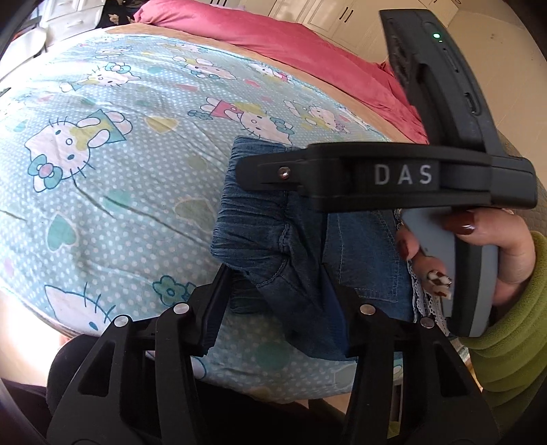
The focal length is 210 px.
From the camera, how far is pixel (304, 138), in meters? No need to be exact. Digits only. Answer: 0.27
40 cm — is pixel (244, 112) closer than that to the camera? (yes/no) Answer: Yes.
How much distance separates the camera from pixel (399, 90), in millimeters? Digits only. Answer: 851
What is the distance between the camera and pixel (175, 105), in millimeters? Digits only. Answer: 201
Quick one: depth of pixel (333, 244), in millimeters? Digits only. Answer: 129
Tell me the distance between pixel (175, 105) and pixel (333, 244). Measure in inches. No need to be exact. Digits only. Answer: 9
